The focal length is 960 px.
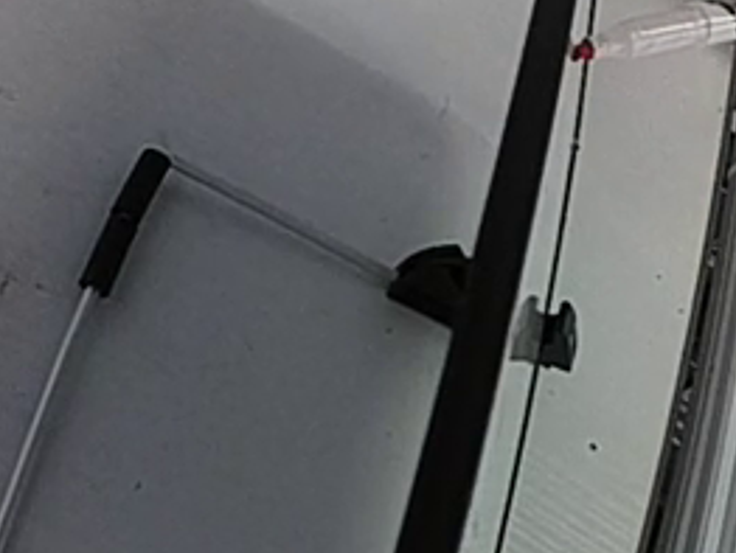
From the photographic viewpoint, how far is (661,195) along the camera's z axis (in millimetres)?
459

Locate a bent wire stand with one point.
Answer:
[88, 475]

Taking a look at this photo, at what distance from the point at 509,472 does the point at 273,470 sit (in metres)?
0.094

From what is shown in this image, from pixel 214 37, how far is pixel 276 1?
40 millimetres

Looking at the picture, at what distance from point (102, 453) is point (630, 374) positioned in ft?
0.741

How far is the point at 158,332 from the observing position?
0.300 metres

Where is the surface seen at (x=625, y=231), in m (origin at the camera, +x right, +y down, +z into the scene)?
(0.119, -0.022, 0.432)

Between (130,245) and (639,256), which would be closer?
(130,245)

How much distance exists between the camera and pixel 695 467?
0.384 meters

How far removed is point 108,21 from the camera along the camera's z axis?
0.345 metres

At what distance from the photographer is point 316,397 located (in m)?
0.317

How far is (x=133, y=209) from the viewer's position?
305 mm

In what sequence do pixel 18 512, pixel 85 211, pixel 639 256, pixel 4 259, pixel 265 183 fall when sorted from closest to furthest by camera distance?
pixel 18 512 → pixel 4 259 → pixel 85 211 → pixel 265 183 → pixel 639 256

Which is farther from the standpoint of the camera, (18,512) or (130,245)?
(130,245)

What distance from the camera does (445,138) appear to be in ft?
1.314

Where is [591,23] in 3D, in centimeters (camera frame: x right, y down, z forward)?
(12.0, -13.7, 49.6)

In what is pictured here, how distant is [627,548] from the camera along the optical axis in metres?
0.354
